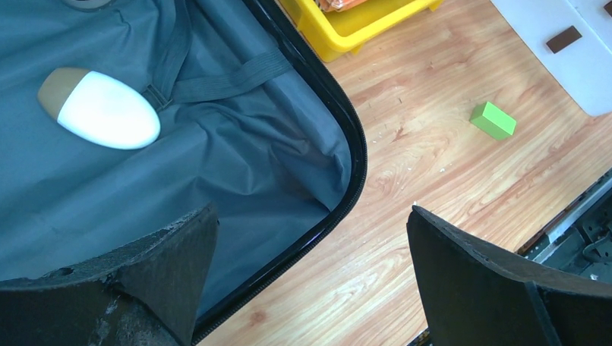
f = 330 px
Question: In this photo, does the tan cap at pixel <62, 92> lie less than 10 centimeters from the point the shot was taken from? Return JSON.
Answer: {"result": false}

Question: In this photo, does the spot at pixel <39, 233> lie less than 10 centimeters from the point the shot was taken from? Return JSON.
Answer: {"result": false}

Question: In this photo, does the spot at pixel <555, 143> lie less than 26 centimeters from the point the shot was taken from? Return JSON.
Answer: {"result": false}

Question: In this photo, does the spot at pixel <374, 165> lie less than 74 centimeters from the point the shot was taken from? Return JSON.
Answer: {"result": true}

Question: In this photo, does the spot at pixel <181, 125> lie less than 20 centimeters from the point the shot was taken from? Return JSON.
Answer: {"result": false}

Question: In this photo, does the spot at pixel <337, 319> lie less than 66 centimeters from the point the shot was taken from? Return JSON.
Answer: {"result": true}

